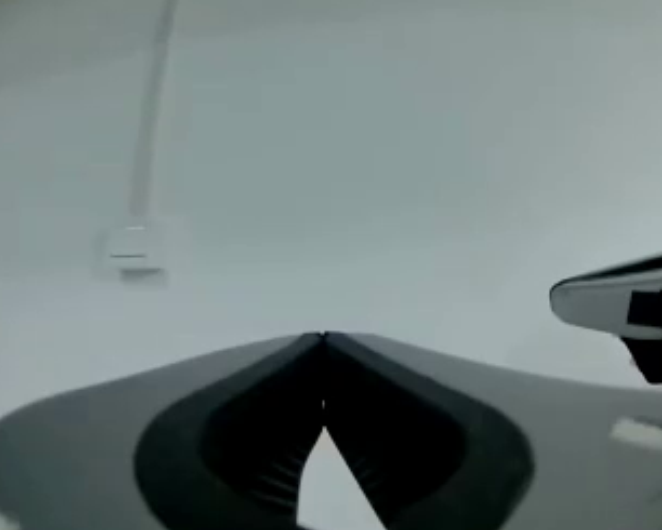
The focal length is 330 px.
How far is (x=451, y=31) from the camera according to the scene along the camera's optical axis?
0.560 meters

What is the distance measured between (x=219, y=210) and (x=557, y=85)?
73.5 centimetres

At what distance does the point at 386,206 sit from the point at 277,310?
0.238 metres

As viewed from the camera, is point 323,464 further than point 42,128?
No

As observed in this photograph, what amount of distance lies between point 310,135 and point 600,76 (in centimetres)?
70.0

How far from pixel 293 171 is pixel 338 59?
0.260m

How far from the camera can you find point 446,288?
50.9cm

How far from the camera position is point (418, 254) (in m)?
0.515

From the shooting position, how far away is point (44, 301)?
51.7cm

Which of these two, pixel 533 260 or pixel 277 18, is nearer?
pixel 533 260

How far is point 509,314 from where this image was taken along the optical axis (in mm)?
503

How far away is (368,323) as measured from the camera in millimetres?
507

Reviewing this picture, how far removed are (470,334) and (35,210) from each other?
846 millimetres

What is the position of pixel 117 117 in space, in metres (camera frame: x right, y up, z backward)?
(-0.444, 0.280, -0.550)

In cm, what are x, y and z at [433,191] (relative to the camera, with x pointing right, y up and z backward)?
(17.4, 11.9, -52.4)

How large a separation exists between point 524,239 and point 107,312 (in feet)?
2.374

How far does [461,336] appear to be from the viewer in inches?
19.76

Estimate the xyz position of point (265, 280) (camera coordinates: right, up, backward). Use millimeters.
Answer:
(-103, -25, -517)

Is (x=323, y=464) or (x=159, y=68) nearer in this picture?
(x=323, y=464)

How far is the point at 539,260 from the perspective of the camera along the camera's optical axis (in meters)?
0.509

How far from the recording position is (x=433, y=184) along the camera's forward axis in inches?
20.70
